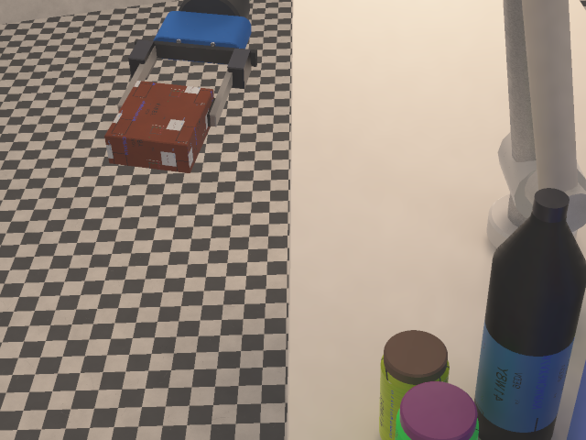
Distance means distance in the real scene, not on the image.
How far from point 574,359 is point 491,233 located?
0.23 metres

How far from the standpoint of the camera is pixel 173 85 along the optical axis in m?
0.77

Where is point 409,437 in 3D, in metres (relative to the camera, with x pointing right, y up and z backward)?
(0.106, -0.198, -0.773)

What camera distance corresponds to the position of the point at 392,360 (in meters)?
0.85

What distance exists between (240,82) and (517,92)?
1.286 ft

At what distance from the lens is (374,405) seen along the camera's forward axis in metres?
0.97

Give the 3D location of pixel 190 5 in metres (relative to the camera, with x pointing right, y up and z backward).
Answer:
(-0.104, 0.217, -0.865)

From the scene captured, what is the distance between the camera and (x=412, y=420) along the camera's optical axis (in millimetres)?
773

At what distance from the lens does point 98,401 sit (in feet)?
6.95

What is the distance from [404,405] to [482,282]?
1.233 feet

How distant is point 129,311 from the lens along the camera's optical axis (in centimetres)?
236.8

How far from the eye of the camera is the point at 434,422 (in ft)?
2.53

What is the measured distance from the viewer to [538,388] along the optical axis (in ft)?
2.75

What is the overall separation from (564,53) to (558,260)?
0.20 m

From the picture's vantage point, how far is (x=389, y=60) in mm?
1614

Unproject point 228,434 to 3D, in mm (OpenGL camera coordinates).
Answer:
(-153, -509, -2020)

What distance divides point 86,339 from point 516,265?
67.74 inches

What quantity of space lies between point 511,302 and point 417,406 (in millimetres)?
129
